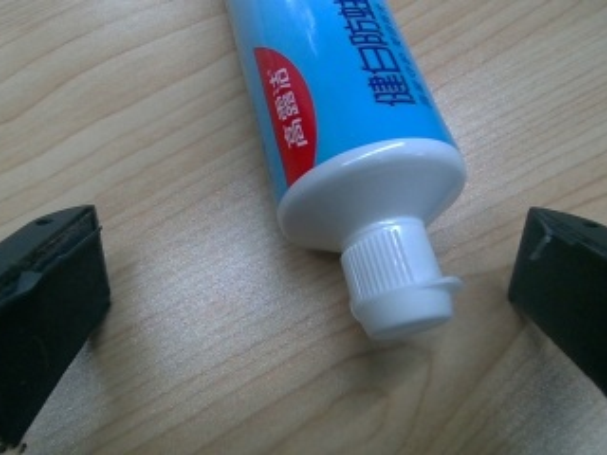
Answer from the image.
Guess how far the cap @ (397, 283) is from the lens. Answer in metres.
0.070 m.
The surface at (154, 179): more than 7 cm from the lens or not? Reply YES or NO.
YES.
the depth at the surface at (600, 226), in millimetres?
75 mm.
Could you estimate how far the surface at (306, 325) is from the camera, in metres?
0.094 m.
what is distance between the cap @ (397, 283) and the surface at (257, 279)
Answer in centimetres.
3.8 cm.
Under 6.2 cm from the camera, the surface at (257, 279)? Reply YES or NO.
NO.
